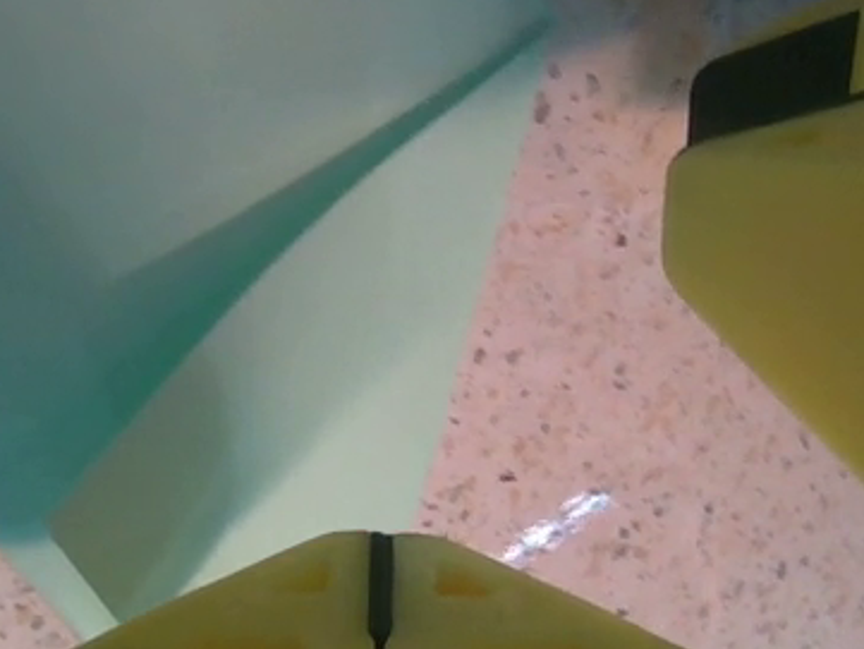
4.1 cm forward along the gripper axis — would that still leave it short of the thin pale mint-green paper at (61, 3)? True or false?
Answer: False.
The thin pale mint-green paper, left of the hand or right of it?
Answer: Left.
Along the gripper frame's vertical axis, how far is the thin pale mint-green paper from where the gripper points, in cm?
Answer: 5 cm up.
